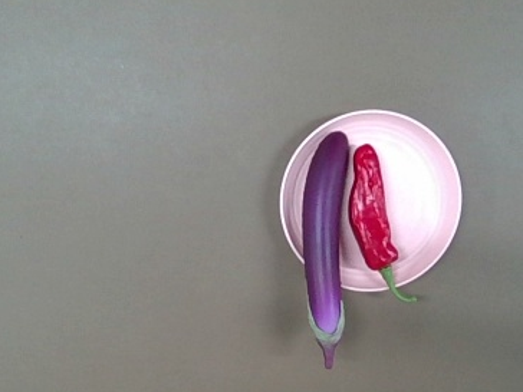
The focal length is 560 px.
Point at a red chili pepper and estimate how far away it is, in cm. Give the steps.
Position in the image: (368, 196)
Edges: (354, 153), (391, 290)
Size in pixels = sqrt((391 - 354)^2 + (290 - 153)^2) = 142 px
True size ≈ 15.6 cm
Depth = focal length * true size / size in pixels = 560 * 15.6 / 142 = 61.5 cm
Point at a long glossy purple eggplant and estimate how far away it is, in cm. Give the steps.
Position in the image: (324, 191)
Edges: (321, 346), (326, 135)
Size in pixels = sqrt((326 - 321)^2 + (346 - 135)^2) = 211 px
True size ≈ 22.2 cm
Depth = focal length * true size / size in pixels = 560 * 22.2 / 211 = 58.9 cm
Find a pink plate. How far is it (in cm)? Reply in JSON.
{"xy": [415, 162], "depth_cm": 62.2}
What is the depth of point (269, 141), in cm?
62.3
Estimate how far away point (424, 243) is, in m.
0.63
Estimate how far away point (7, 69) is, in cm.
60.8
